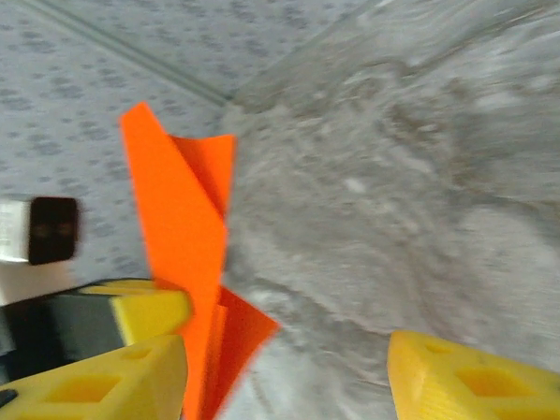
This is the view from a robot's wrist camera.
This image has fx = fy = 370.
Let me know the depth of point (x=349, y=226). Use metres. About 0.392 m.
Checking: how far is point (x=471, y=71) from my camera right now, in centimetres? Roughly 32.6 cm.
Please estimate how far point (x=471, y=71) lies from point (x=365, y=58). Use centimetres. They're about 16.1 cm apart.
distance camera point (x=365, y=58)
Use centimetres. The camera is 45.7 cm from point (x=365, y=58).
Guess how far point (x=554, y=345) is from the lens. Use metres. It's about 0.219 m away.
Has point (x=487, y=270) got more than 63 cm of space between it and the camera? Nope.
